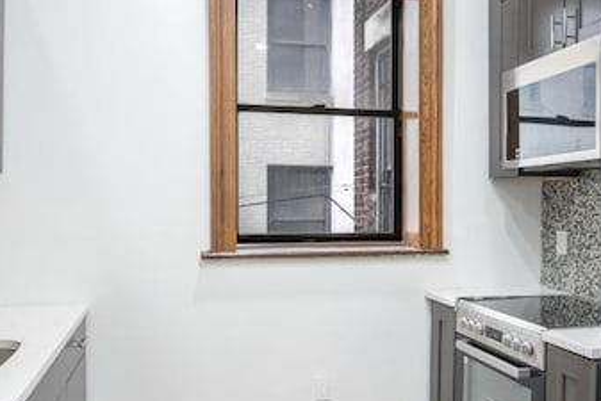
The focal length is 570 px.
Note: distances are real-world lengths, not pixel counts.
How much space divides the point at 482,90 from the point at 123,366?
6.99ft

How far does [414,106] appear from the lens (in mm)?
2837

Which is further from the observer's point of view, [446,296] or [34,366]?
[446,296]

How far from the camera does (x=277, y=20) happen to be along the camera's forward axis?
9.47ft

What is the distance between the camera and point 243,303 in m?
2.60

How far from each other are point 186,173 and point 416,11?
139 cm

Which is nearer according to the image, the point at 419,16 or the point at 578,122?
the point at 578,122

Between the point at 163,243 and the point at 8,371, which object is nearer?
the point at 8,371

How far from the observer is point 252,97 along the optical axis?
2.83m

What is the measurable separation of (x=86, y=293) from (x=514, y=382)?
1.75 metres

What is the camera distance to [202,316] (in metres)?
2.56

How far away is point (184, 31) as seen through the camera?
254 centimetres

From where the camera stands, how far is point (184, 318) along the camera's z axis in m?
2.54

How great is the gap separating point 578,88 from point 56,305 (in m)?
2.22

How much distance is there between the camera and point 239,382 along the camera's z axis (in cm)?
260

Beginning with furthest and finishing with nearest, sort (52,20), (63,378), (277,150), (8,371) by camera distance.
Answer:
(277,150)
(52,20)
(63,378)
(8,371)

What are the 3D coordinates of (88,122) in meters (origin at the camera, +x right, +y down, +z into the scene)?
(-0.90, -0.33, 2.46)

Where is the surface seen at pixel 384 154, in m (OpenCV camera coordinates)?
(0.44, -0.24, 2.99)

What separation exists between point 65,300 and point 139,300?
0.30 meters

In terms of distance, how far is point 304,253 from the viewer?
8.68ft

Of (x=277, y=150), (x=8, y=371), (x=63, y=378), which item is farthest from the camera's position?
(x=277, y=150)

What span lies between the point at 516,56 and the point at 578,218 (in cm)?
80

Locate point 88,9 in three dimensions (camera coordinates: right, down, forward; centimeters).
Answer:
(-90, -81, 246)
